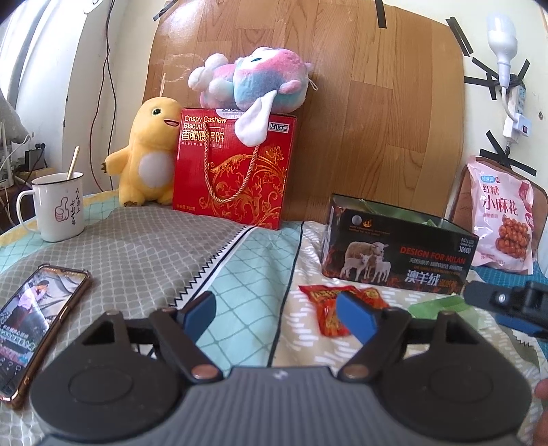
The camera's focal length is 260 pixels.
- Estimate the camera's range to the patterned bedcover at column 144, row 247. In millimeters, please. Use a full sentence.
- The camera sees the patterned bedcover at column 144, row 247 at a depth of 279 millimetres.
- Estimate the camera's range to the pink-and-blue plush toy at column 253, row 82. In millimeters, please. Use a full sentence.
- The camera sees the pink-and-blue plush toy at column 253, row 82 at a depth of 340 millimetres.
- Estimate the camera's range to the yellow plush toy at column 147, row 161. In millimeters, please. Use a full sentence.
- The camera sees the yellow plush toy at column 147, row 161 at a depth of 411 millimetres.
- Estimate the camera's range to the red biscuit carton at column 233, row 178. In millimeters, please. Use a full sentence.
- The camera sees the red biscuit carton at column 233, row 178 at a depth of 426 millimetres.
